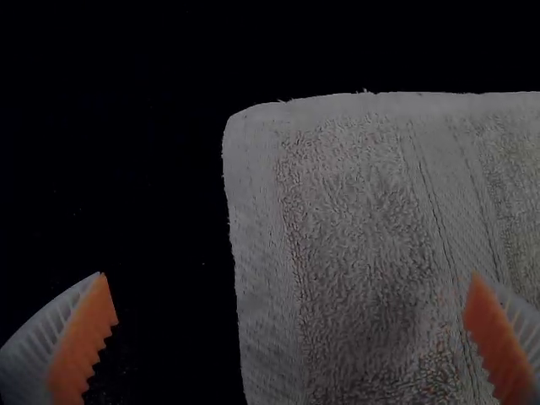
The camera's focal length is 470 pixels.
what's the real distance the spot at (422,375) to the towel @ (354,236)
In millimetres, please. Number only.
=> 49
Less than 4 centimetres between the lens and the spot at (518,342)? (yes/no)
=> No
